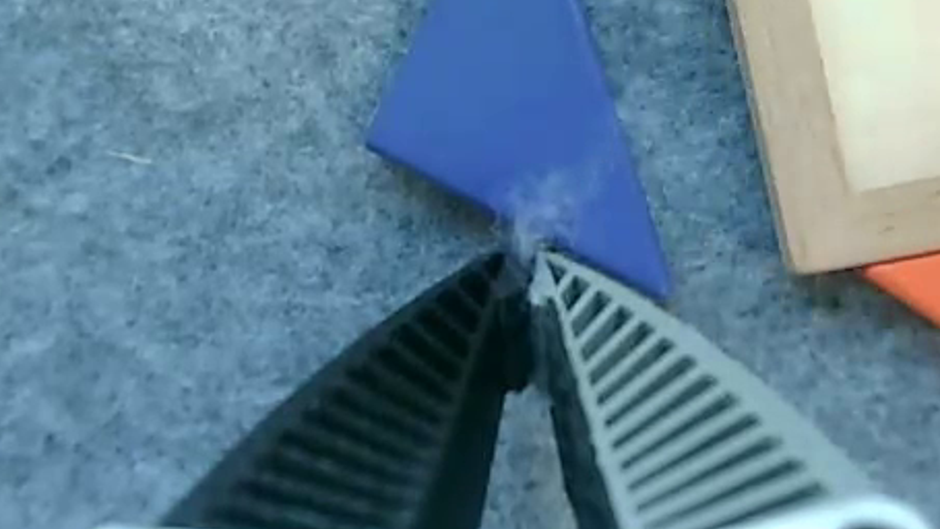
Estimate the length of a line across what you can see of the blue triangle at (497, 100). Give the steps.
True size ≈ 3.2 cm
Edges: (369, 142), (601, 67)
Size in pixels = sqrt((601 - 369)^2 + (142 - 67)^2) = 244 px
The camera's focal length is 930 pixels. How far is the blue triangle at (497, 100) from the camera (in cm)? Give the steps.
Distance = focal length * true size / size in pixels = 930 * 3.2 / 244 = 12.2 cm
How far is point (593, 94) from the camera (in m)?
0.121
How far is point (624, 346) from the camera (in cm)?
10.0
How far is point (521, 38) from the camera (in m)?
0.122
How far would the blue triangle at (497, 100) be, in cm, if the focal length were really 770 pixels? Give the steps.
Distance = focal length * true size / size in pixels = 770 * 3.2 / 244 = 10.1 cm
